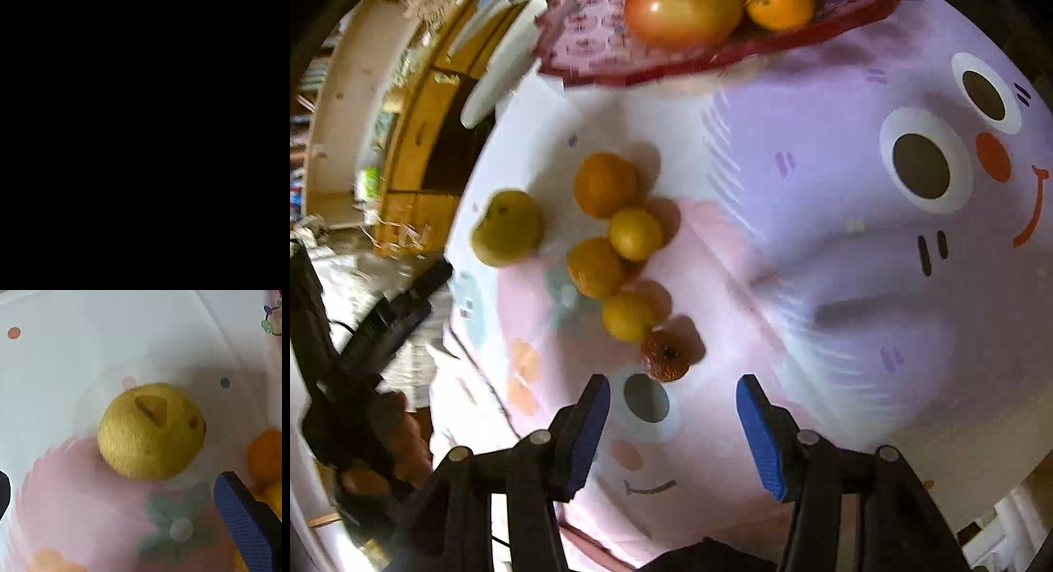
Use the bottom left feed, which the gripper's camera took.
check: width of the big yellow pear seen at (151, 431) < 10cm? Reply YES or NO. YES
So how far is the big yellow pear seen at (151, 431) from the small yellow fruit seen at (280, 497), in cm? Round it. 14cm
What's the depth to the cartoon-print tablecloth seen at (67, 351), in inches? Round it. 9in
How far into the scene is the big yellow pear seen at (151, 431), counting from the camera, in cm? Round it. 15cm
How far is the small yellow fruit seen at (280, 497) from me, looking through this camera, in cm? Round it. 18cm
